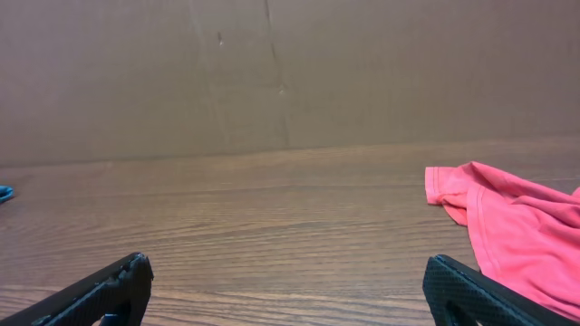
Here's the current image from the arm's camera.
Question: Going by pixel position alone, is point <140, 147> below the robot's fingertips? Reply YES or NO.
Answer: NO.

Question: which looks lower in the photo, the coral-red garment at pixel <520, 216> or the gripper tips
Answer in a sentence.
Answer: In the photo, the gripper tips appear lower than the coral-red garment at pixel <520, 216>.

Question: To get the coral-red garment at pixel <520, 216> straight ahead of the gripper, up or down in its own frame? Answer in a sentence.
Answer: To aim directly at the coral-red garment at pixel <520, 216>, the end effector must shift, in its own frame, down.

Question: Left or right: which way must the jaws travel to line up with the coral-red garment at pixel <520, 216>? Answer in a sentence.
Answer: In this image, the coral-red garment at pixel <520, 216> sits on the gripper's right.

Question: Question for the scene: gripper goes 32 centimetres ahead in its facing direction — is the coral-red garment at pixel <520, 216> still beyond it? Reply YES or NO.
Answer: NO

